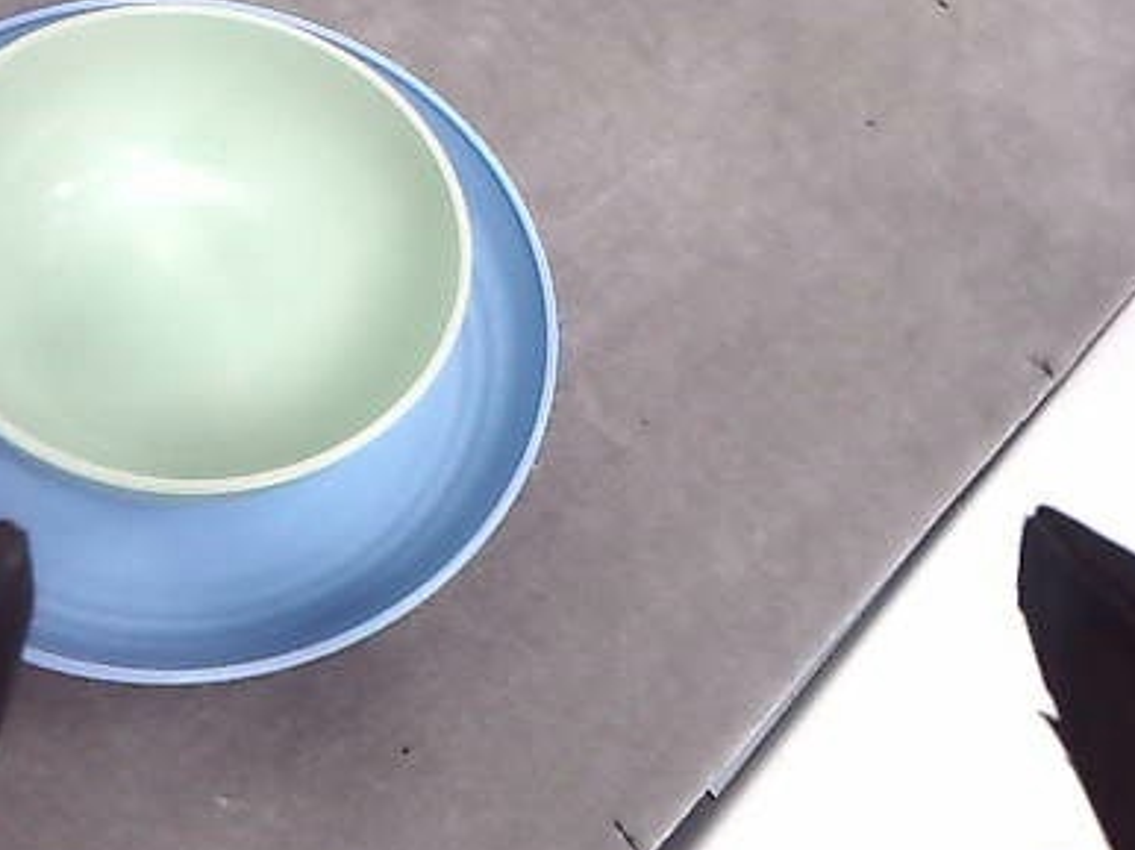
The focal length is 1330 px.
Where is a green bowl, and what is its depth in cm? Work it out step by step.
Position in the image: (177, 245)
Edges: (179, 7), (179, 492)
Apparent size = 492 - 7 = 485 px
Physical size ≈ 13.3 cm
Distance from the camera = focal length × physical size / apparent size = 1330 × 13.3 / 485 = 36.5 cm
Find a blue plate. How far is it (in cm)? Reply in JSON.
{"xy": [483, 410], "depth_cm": 37.5}
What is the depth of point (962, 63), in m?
0.528
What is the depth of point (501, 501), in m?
0.353
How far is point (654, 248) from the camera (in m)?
0.437
